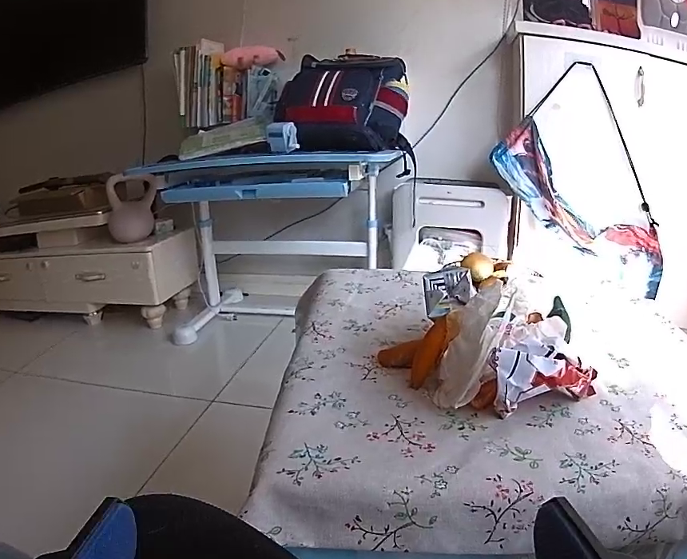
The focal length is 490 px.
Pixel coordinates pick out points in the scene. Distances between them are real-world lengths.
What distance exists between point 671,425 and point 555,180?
1.14 meters

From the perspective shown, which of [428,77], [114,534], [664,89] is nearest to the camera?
[114,534]

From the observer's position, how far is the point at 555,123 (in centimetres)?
132.3

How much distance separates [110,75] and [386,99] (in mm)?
1272

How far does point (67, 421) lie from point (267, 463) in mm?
1067

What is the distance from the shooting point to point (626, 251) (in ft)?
4.35

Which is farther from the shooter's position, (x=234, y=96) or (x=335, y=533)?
(x=234, y=96)

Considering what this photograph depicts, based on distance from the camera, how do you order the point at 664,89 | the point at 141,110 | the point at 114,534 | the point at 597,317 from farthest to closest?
the point at 141,110 → the point at 664,89 → the point at 597,317 → the point at 114,534

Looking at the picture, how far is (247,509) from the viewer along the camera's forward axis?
0.30 metres

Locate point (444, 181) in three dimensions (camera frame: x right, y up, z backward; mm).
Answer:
(333, 330, -1601)

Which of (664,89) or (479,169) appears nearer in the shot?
(664,89)

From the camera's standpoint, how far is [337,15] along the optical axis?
1590 millimetres

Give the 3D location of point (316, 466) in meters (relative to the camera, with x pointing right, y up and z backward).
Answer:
(-0.019, -0.132, -0.331)

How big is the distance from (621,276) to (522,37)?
77.4 cm

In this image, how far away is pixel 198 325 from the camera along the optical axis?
1.62 metres

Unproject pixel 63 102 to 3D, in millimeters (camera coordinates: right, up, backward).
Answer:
(-1249, 862, -1895)

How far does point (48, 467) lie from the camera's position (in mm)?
944

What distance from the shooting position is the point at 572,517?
9.0 cm

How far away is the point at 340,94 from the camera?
125.5cm

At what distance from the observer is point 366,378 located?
457 mm

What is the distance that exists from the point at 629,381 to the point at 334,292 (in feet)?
1.31

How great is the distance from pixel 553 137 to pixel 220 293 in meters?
1.34
